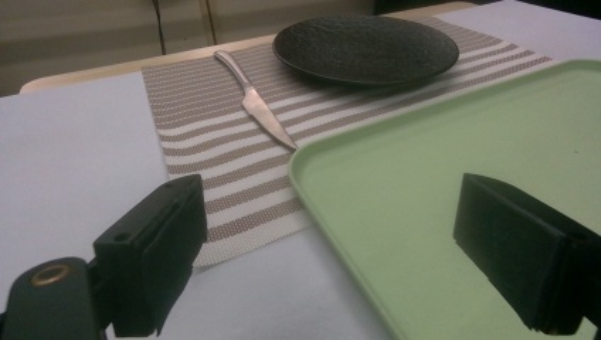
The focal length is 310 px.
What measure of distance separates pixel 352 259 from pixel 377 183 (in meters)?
0.063

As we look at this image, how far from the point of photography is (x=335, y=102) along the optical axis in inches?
11.76

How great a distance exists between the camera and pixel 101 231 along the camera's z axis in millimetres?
189

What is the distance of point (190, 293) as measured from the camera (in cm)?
16.1

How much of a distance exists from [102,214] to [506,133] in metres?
0.311

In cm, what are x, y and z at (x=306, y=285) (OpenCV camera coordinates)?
(0.3, 6.1, 16.4)

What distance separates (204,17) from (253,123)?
129.2 centimetres

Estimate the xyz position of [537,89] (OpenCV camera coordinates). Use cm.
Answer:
(24.0, -8.1, 30.9)

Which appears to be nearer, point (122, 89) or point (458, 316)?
point (458, 316)

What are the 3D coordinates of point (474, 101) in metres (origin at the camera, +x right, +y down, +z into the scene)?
(0.162, -0.065, 0.286)

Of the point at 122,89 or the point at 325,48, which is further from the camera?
the point at 325,48

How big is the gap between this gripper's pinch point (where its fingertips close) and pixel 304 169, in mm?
108

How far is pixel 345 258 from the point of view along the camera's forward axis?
0.164m

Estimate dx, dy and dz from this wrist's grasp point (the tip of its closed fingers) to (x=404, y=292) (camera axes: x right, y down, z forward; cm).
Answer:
(4.4, 5.6, 4.5)

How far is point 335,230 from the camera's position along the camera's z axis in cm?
18.7

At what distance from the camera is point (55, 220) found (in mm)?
197

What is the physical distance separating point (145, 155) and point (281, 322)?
17.1cm

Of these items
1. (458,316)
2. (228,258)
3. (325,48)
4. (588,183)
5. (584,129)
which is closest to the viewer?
(458,316)

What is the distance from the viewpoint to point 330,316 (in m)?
0.152

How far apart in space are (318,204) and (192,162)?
0.105 meters

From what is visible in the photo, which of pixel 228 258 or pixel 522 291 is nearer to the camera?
pixel 522 291

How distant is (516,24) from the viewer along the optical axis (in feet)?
1.526

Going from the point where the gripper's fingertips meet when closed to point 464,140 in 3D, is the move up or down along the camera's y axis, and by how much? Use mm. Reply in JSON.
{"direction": "up", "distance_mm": 31}

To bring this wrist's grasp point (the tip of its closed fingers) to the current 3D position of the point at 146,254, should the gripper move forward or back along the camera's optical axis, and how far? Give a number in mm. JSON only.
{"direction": "back", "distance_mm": 51}

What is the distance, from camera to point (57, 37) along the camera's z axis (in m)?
1.140

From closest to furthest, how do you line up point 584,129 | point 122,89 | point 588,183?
1. point 588,183
2. point 584,129
3. point 122,89

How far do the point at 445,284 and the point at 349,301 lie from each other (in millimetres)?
52
